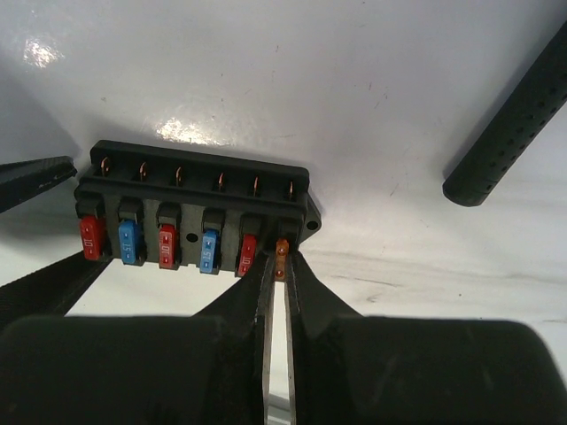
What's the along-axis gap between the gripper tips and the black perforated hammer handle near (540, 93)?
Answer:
around 3 centimeters
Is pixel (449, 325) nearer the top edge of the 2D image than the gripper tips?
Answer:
no
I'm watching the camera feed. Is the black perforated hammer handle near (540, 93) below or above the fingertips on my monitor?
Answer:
above
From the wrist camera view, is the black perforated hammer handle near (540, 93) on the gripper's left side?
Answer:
no
